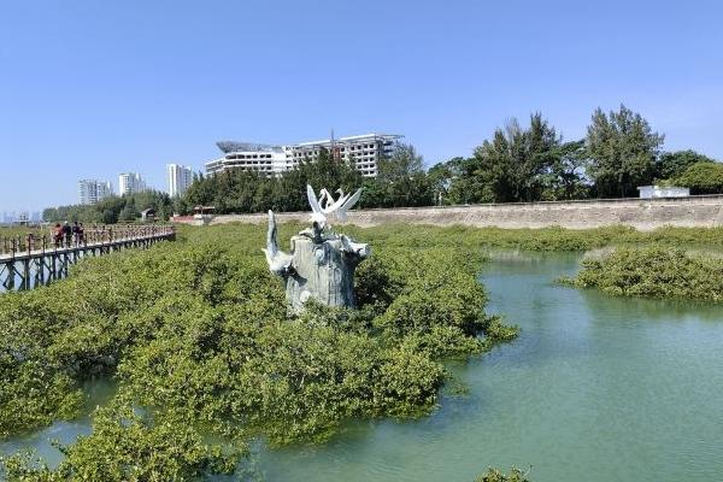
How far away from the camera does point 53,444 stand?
8703 millimetres

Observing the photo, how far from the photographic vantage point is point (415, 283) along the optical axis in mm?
18656

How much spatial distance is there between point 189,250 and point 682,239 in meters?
32.2

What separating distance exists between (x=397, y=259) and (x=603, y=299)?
7280mm

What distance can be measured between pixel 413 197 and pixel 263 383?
196 feet

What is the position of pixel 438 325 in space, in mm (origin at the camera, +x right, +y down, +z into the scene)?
(1780, 1976, 15086)

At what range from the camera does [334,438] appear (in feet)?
34.4

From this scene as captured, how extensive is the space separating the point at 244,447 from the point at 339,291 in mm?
6562

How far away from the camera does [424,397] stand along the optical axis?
1160 centimetres

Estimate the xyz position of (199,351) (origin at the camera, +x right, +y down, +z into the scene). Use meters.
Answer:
(-3.11, 2.12, 12.45)

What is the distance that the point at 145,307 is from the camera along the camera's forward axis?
15492mm

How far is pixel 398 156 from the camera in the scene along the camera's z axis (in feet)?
230

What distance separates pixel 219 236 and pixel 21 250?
706 inches

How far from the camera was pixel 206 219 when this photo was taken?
7525 centimetres

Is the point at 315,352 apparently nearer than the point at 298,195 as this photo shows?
Yes

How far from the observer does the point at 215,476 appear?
9148mm

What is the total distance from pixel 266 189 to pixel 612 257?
56404 mm

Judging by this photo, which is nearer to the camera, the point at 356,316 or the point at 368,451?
the point at 368,451

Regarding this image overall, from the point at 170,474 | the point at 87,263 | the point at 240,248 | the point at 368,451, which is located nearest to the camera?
the point at 170,474

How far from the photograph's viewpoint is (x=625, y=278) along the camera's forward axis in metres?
23.6

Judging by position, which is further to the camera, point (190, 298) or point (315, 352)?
point (190, 298)

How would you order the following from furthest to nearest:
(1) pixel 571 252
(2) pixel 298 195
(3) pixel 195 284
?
(2) pixel 298 195 > (1) pixel 571 252 > (3) pixel 195 284

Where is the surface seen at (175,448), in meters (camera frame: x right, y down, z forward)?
(-2.32, 2.59, 8.09)
